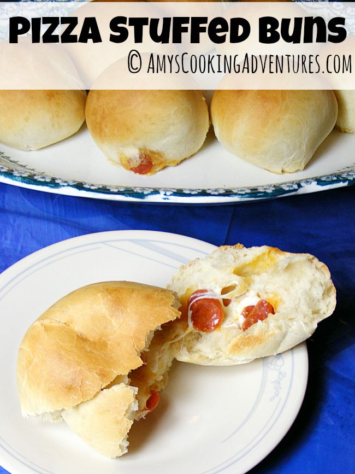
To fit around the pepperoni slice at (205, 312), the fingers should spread 2 cm.
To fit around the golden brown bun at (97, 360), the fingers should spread 8 cm.
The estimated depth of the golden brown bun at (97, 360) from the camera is 44 cm.
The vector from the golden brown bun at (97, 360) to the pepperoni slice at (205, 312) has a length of 7 cm.
